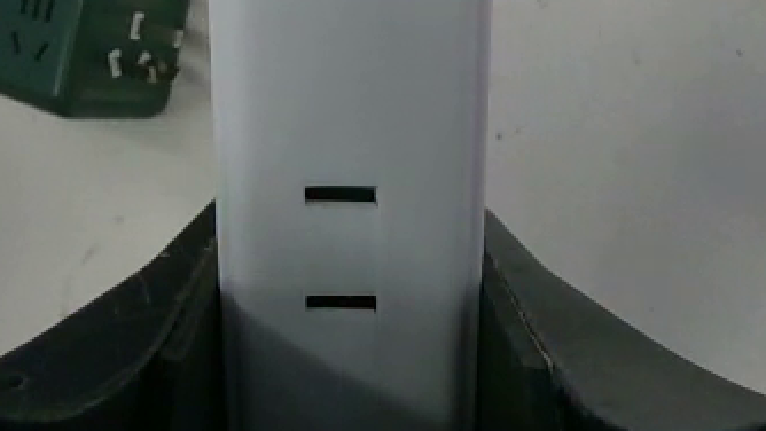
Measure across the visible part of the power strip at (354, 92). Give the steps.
Actual size ≈ 2.9 cm
Edge pixels: (214, 92), (485, 92)
Size in pixels = 485 - 214 = 271 px
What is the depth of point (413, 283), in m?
0.100
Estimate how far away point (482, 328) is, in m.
0.099
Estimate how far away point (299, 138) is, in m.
0.096
